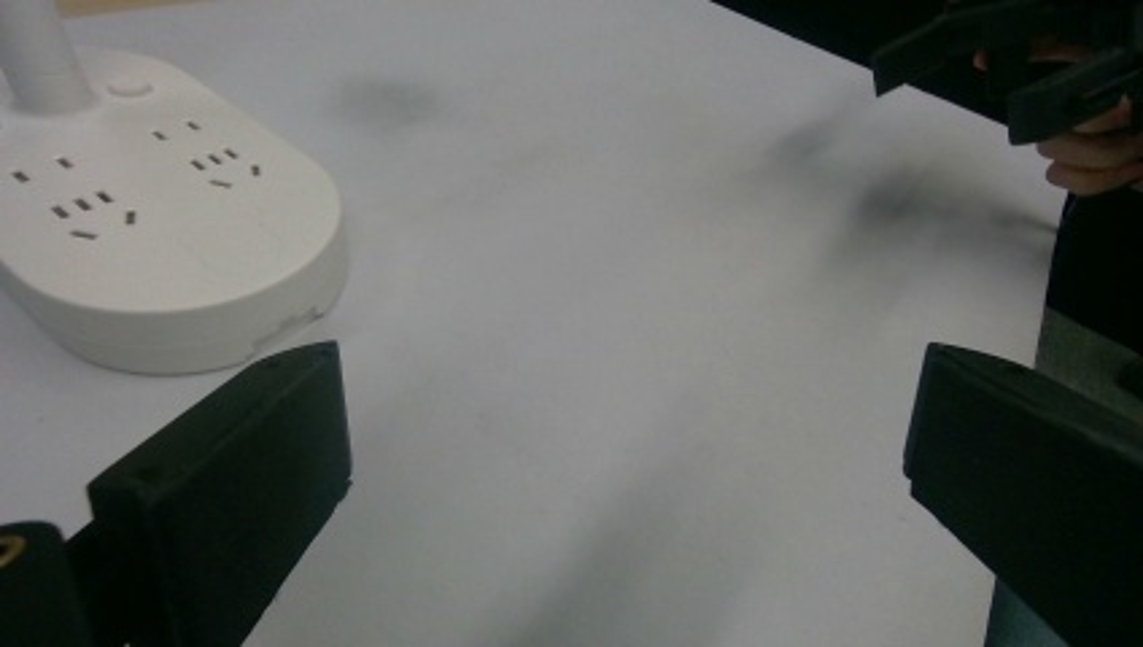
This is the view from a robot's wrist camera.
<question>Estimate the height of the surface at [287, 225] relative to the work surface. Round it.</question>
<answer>Its height is 3 centimeters.</answer>
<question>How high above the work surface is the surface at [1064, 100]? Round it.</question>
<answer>Its height is 10 centimeters.</answer>
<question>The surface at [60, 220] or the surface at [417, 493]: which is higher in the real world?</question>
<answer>The surface at [60, 220] is higher.</answer>
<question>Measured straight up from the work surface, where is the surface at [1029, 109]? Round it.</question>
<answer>Its height is 10 centimeters.</answer>
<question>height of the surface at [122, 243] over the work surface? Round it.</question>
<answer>Its height is 3 centimeters.</answer>
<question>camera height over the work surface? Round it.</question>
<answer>It's 17 centimeters up.</answer>
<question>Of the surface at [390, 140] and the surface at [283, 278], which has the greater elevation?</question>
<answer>It's the surface at [283, 278].</answer>
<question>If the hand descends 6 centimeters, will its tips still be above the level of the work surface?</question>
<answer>yes</answer>
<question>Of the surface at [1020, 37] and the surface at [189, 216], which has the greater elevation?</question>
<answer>It's the surface at [1020, 37].</answer>
